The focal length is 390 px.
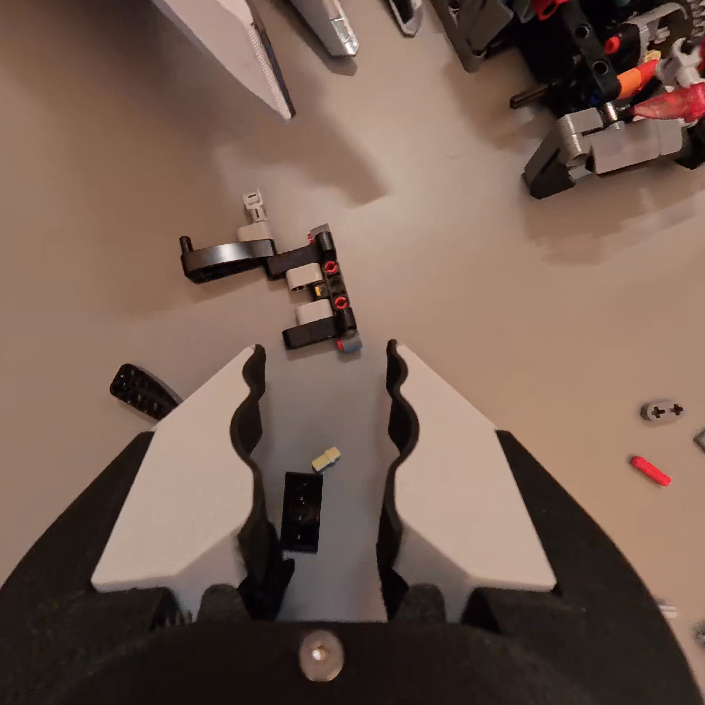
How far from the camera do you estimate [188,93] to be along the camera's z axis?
18.8cm

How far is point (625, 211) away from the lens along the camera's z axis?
18.7cm

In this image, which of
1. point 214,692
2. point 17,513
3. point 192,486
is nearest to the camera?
point 214,692

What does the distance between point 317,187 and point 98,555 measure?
167 mm

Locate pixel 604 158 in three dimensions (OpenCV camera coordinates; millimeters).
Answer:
(90, -69, 156)

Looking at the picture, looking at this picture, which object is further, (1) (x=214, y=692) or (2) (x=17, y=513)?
(2) (x=17, y=513)

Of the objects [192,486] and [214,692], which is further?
[192,486]

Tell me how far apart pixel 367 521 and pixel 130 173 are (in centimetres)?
19.0

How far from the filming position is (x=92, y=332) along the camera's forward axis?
16.9 centimetres

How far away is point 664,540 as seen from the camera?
164mm

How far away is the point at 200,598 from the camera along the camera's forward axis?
6.0 centimetres

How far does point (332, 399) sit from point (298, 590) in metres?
0.082

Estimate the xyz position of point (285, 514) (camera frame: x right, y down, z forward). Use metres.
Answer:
(-0.029, 0.069, 0.157)

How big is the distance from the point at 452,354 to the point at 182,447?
12.3 centimetres

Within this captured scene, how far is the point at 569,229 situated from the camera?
0.185 m

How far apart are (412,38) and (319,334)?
146 mm

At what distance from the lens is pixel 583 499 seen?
166 mm

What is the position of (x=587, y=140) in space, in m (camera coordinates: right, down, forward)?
(0.084, -0.075, 0.156)

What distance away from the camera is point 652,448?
0.559ft

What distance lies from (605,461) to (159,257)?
0.213 metres

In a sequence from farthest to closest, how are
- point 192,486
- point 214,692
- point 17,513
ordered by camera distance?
point 17,513 → point 192,486 → point 214,692

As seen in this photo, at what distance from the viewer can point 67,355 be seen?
0.547 feet

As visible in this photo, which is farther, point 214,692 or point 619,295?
point 619,295
